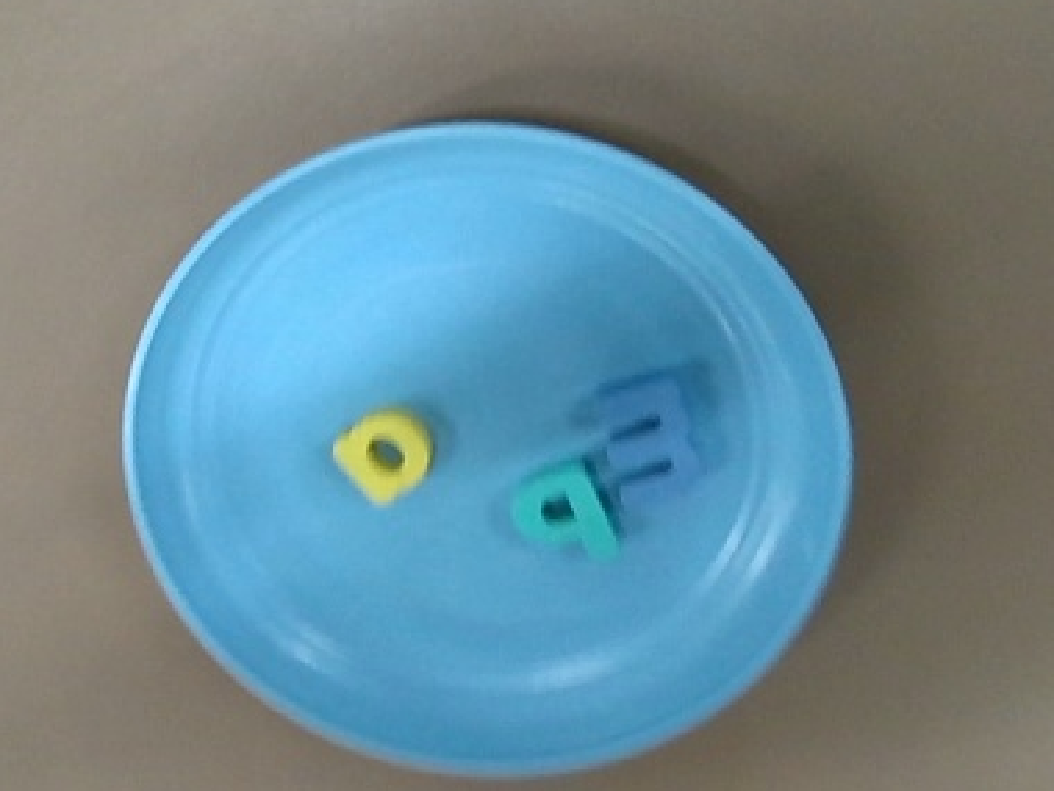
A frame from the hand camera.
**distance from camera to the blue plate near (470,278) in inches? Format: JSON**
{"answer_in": 11.2}

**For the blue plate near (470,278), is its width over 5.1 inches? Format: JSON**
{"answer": true}

